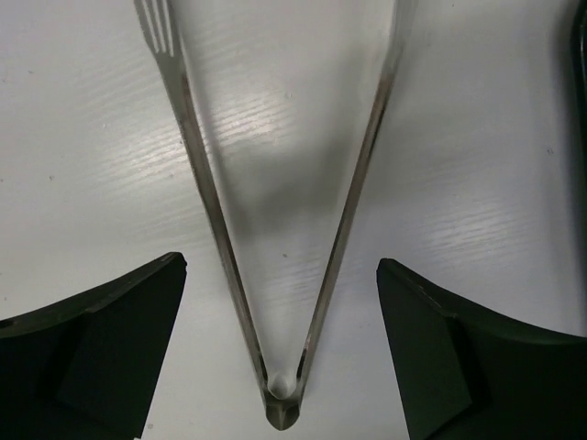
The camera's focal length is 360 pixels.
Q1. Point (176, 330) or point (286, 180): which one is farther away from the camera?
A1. Point (176, 330)

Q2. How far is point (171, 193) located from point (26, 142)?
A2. 8.4 centimetres

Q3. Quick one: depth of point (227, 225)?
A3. 20.6 centimetres

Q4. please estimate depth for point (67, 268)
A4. 21.8 centimetres

